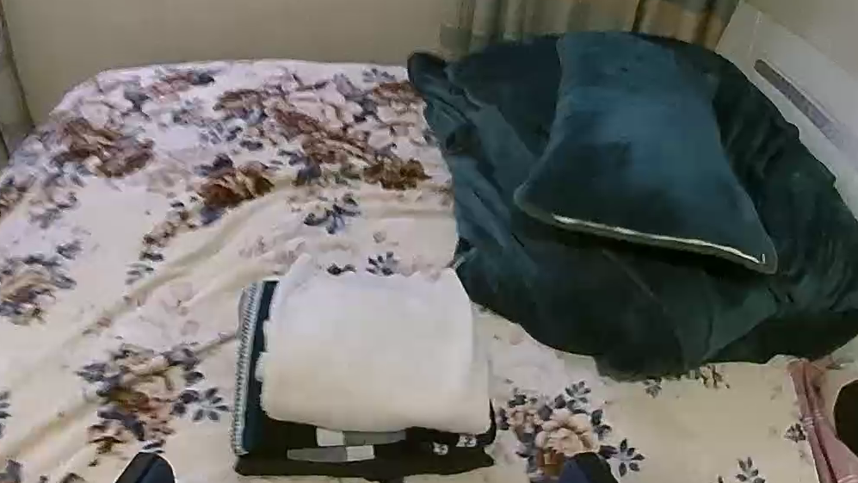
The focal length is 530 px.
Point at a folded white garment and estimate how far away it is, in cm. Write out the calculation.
Location: (377, 349)
Edges: (264, 338), (484, 359)
Apparent size = sqrt((484 - 264)^2 + (359 - 338)^2) = 221 px
Actual size: about 25.0 cm
Depth = focal length * actual size / apparent size = 530 * 25.0 / 221 = 60.0 cm
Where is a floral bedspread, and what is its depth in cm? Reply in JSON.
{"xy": [84, 258], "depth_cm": 79.2}
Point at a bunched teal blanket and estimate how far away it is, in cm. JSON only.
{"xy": [747, 293], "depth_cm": 64.0}
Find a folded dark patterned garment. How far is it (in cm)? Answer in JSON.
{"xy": [360, 452], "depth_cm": 56.3}
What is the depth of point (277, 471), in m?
0.580
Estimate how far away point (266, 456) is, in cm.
56.6
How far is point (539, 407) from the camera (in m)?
0.663
